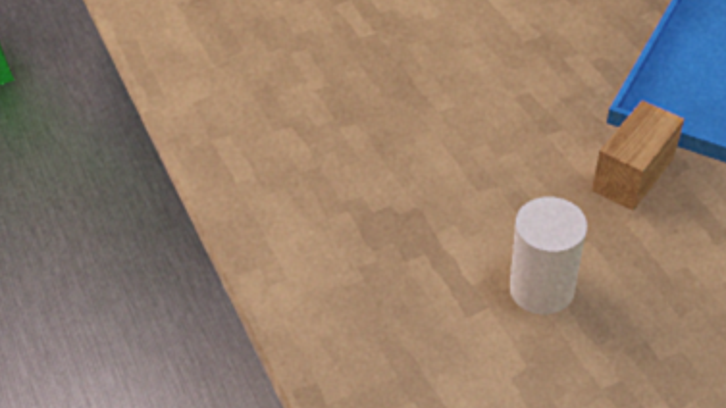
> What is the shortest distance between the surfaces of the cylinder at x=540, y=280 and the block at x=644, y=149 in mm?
71
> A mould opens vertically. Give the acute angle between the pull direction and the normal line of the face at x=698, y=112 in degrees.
0
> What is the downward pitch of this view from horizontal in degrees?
48
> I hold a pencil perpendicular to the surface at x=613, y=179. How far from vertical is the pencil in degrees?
90
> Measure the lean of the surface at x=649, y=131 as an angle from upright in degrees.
90
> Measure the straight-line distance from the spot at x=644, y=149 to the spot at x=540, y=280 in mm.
129
